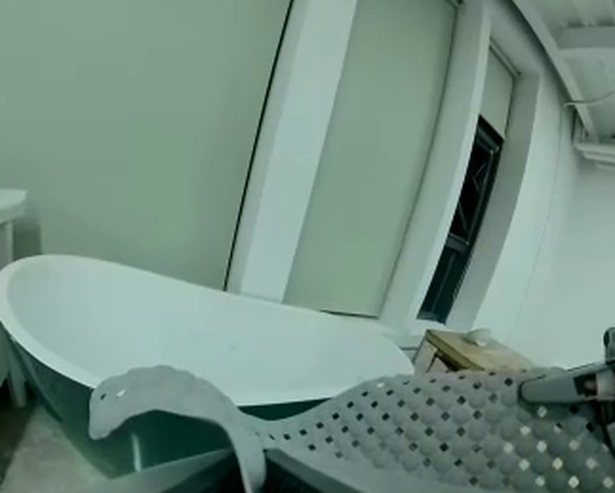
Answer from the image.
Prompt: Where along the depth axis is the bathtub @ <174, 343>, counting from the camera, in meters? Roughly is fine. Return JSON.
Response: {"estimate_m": 0.9}

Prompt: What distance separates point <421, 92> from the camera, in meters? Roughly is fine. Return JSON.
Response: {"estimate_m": 1.6}

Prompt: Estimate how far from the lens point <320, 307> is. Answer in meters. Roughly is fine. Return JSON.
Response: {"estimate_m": 1.5}

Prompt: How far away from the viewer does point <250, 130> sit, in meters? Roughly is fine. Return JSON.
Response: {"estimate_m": 1.2}

